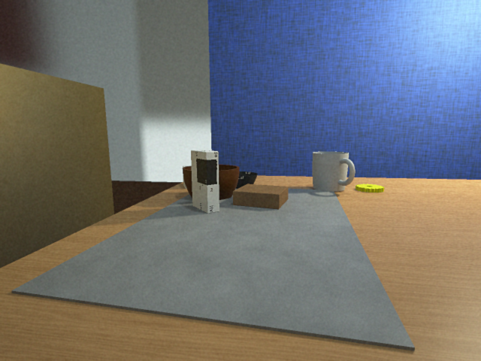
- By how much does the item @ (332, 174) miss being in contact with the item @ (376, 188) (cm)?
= 2.2
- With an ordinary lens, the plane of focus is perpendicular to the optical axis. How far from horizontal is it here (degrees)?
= 80
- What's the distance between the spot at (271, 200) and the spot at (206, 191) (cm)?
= 10.4
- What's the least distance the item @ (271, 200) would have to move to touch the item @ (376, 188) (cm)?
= 18.0
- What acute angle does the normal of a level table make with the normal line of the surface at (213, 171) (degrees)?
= 90
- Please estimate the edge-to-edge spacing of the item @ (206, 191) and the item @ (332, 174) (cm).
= 24.7
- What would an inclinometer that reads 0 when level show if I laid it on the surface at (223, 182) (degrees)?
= 80
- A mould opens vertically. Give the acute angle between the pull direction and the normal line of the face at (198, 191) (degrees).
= 90
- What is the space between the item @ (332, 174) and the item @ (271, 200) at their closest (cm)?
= 11.1
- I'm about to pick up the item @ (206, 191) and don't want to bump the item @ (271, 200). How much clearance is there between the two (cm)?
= 3.8
